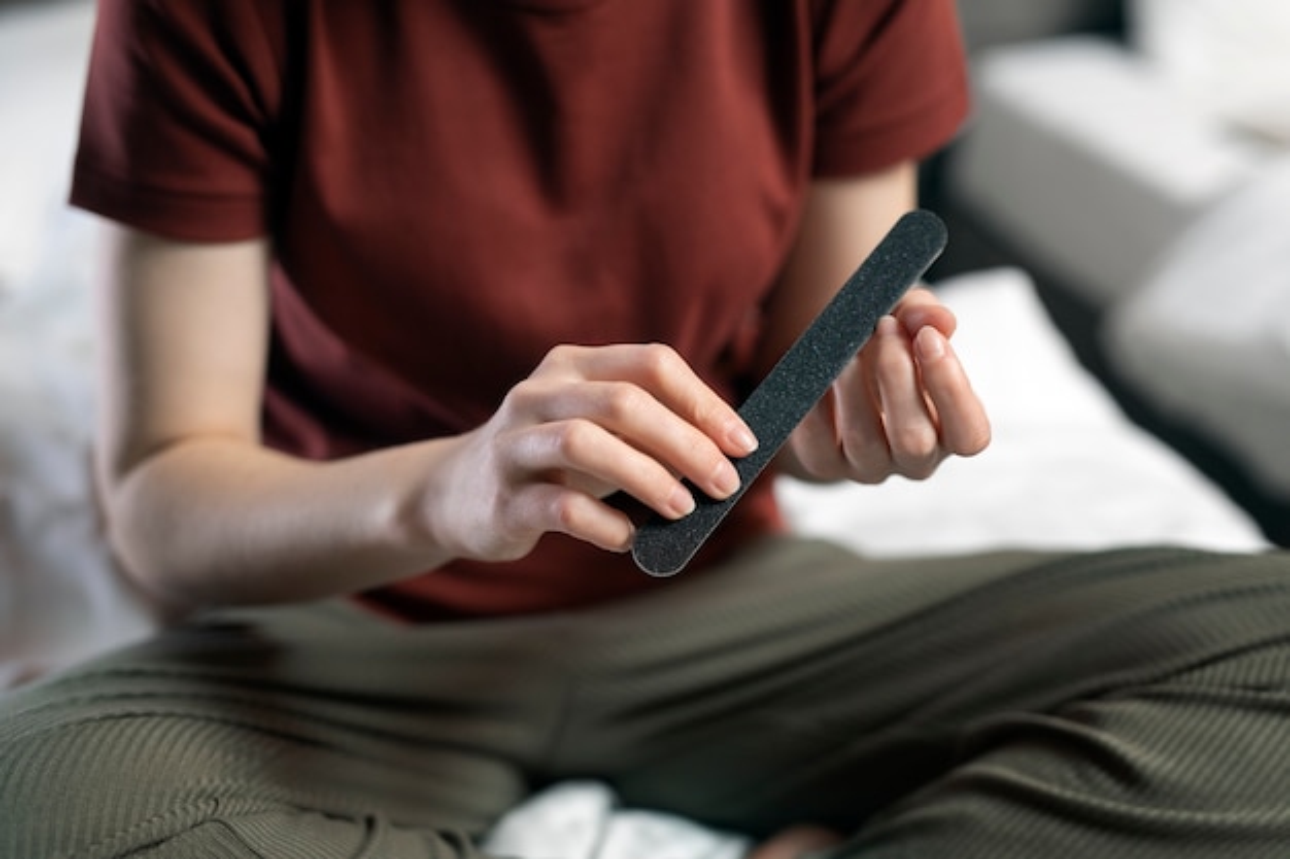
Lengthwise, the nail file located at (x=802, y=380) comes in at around 17.3 cm.
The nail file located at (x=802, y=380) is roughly 2.0 cm across.
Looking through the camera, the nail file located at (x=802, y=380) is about 84.4 cm away.
